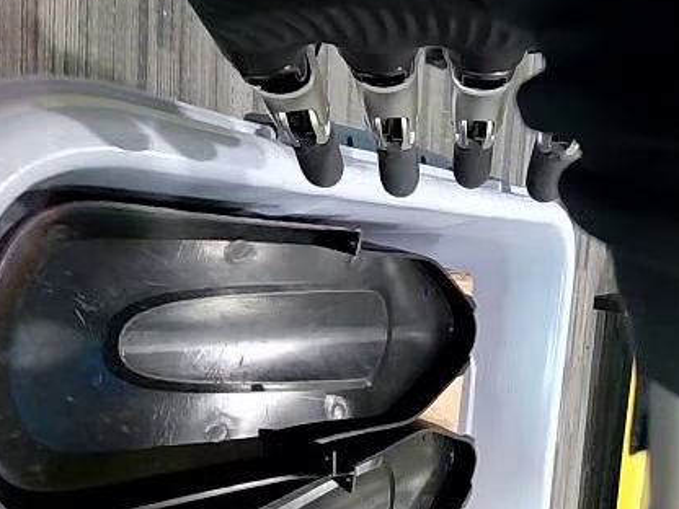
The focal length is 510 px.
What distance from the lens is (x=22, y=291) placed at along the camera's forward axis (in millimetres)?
210

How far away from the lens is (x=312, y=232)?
0.901 ft

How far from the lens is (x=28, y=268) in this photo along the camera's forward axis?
0.211m

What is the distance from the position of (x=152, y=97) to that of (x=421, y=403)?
9.30 inches

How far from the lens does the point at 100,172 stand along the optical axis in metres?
0.181

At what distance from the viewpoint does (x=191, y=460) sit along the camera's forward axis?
0.242 m

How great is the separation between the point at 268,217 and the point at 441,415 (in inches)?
7.71

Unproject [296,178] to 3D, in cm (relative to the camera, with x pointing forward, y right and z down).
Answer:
(22.6, -1.7, -3.2)

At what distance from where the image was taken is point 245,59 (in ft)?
0.352

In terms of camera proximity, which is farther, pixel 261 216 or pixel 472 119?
pixel 261 216

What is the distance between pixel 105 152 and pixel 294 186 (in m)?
0.075

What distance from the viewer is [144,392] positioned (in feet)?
0.782

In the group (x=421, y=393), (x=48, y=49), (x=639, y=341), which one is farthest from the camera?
(x=48, y=49)

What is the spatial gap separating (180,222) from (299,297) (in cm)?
7.6

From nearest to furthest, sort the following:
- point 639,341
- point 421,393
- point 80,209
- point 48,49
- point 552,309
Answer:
point 639,341 → point 80,209 → point 421,393 → point 552,309 → point 48,49

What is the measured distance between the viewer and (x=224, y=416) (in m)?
0.259

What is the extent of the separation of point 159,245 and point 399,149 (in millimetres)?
129

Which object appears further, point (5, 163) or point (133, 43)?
point (133, 43)

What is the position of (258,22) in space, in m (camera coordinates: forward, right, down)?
(0.085, -0.012, -0.036)

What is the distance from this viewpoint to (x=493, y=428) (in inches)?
15.47

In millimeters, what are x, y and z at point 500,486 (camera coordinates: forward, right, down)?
(384, 128, 187)

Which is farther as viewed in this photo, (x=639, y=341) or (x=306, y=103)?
(x=306, y=103)

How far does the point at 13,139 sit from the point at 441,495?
326 millimetres
